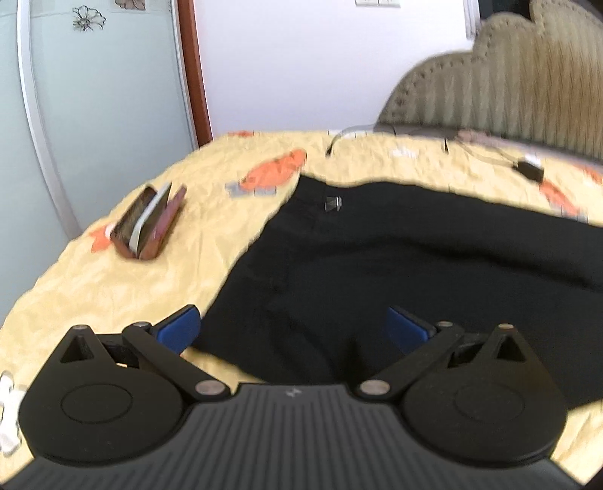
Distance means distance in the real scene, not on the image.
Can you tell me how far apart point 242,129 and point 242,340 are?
114.5cm

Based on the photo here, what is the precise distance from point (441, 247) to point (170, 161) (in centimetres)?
108.2

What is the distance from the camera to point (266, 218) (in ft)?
1.219

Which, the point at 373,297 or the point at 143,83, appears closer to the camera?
the point at 373,297

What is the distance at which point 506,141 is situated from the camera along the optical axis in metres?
0.844

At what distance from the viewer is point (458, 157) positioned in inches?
21.27

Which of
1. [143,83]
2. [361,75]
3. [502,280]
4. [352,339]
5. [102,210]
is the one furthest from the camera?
[361,75]

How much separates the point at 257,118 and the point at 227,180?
30.29 inches

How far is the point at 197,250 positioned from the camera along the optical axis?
31.9cm

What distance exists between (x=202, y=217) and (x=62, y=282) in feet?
0.735

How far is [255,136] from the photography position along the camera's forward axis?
0.757 metres

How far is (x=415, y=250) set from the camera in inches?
10.83

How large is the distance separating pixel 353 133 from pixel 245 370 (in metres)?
0.687

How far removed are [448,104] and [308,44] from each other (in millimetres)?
599

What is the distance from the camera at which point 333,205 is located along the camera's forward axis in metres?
0.365

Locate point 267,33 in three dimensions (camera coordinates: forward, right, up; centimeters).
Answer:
(91.8, -10.2, 83.4)

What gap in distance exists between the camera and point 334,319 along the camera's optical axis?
21.4 centimetres

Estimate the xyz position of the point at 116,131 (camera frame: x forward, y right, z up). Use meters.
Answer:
(0.739, -0.573, 0.350)

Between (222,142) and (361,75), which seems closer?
(222,142)

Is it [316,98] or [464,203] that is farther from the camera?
[316,98]

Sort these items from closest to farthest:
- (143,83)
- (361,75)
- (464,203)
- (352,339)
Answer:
(352,339), (464,203), (143,83), (361,75)

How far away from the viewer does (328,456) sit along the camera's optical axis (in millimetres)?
40

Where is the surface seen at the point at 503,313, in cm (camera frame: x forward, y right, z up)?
(19.6, 19.3, -6.8)
